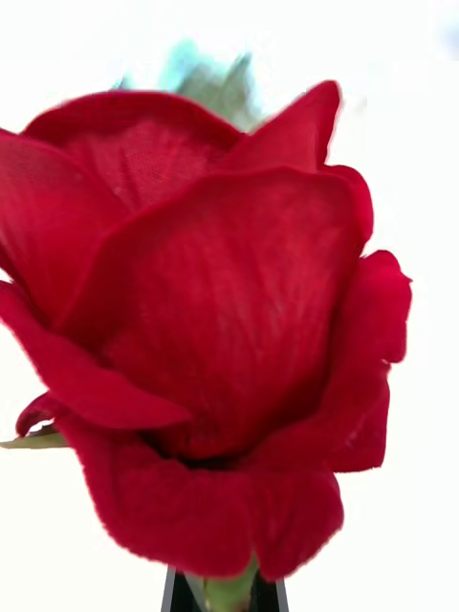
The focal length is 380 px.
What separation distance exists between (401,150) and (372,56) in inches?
2.86

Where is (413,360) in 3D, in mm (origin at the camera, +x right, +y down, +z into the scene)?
(125, 36, 251)

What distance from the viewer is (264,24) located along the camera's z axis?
0.850 ft

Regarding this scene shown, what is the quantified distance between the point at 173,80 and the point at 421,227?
0.20m

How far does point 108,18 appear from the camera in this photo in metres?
0.24

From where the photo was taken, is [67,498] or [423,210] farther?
[423,210]

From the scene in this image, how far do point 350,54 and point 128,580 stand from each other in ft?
1.22

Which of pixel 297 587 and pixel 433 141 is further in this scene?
pixel 433 141

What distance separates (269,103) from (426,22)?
14.5 centimetres

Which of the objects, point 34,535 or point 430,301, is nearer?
point 34,535

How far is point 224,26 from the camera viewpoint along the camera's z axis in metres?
0.25

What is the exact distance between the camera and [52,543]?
20.6 cm

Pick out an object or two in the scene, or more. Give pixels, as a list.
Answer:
- red rose (210, 325)

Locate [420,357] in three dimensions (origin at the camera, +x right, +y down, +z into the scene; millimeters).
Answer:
(130, 34, 252)

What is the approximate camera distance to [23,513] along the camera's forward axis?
205 millimetres

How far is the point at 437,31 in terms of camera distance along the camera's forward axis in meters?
0.28

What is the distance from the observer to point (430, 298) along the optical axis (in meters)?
0.26

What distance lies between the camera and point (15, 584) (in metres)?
0.20
